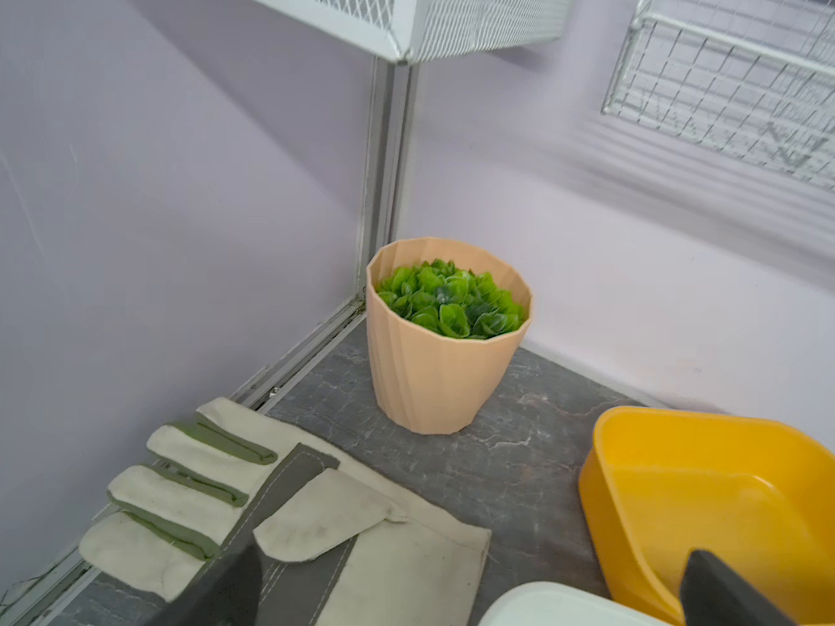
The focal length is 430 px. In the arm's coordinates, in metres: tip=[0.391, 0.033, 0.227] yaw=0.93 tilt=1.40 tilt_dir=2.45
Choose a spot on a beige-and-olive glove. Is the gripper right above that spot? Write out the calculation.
Beige-and-olive glove: at (303, 553)
Spot straight below the gripper: below the image
Offset right in the image ≈ -0.052 m
Offset up in the image ≈ 0.098 m
Image right, in the arm's axes = (cos(yaw), sin(yaw)) = (cos(0.93), sin(0.93)) = (0.598, 0.802)
Image up, in the arm's axes = (-sin(yaw), cos(yaw)) = (-0.802, 0.598)
Move = offset right × image right + offset up × image up = -0.052 × (0.598, 0.802) + 0.098 × (-0.802, 0.598) = (-0.110, 0.017) m
Goal = tip + move = (0.391, 0.033) + (-0.110, 0.017) = (0.281, 0.050) m
Length of the move = √((-0.110)² + 0.017²) = 0.111 m
Lined up (within 0.02 m)? 0.111 ≥ 0.02, so no
